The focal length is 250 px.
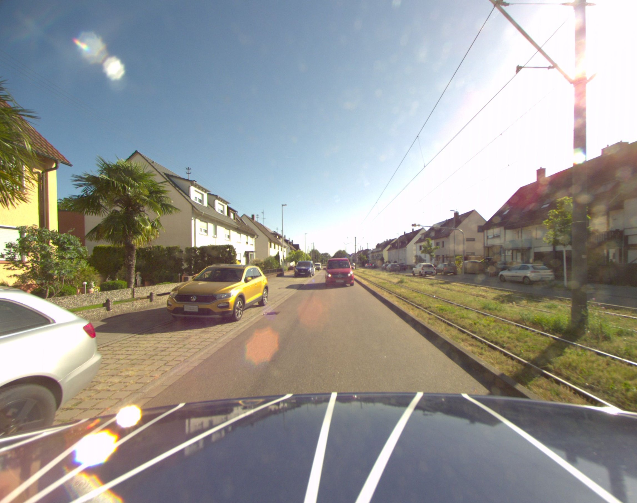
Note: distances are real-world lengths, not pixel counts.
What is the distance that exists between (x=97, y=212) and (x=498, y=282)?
24.2 m

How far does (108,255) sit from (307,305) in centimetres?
1421

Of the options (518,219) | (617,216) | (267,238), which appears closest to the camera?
(617,216)

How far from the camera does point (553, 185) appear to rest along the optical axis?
2858 centimetres

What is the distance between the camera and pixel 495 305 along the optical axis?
27.1 ft

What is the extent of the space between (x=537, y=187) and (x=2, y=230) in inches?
1822

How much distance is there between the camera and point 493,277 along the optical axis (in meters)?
22.9

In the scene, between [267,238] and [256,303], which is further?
[267,238]

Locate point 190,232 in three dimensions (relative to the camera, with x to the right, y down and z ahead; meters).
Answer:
(-11.17, -1.55, 23.31)

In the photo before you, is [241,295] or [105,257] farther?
[105,257]

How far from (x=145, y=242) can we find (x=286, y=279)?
589 inches

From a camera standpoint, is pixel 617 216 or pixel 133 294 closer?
pixel 133 294

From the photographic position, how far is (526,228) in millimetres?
28644

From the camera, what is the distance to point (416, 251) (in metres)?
65.4

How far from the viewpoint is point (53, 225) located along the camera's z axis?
1166cm

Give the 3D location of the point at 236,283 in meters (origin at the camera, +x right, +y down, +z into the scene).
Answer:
(-2.58, 1.03, 8.15)

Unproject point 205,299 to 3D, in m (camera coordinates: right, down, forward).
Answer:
(-2.79, 1.22, 6.47)

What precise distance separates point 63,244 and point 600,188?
34.9 m

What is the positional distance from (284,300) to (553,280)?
17.5 metres

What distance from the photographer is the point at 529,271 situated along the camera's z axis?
16332 millimetres

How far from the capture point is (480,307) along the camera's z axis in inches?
324

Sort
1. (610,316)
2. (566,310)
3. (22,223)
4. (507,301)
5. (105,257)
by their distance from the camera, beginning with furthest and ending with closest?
(105,257), (22,223), (507,301), (566,310), (610,316)

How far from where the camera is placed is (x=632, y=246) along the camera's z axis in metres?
18.2
